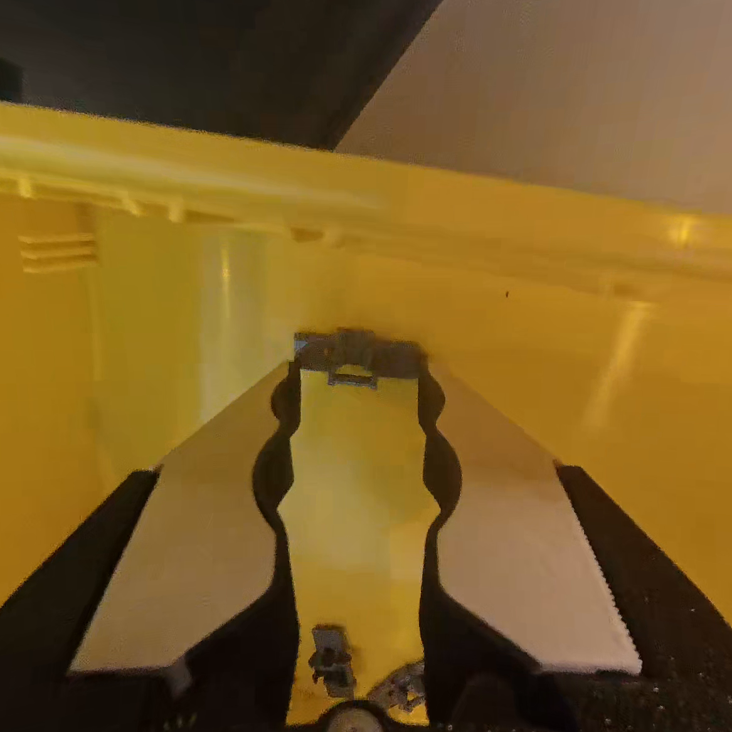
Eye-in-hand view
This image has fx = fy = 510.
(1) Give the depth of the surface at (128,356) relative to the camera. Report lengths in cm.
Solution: Roughly 16.9 centimeters from the viewpoint.
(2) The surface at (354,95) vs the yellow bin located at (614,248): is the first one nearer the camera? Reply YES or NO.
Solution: NO
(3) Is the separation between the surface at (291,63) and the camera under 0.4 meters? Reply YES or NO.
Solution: YES
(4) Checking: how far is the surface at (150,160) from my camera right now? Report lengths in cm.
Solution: The surface at (150,160) sits about 5.6 centimeters away.
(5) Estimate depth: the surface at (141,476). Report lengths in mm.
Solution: Close to 92 millimeters.
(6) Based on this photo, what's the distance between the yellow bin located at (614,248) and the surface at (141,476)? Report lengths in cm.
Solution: About 8.4 centimeters.
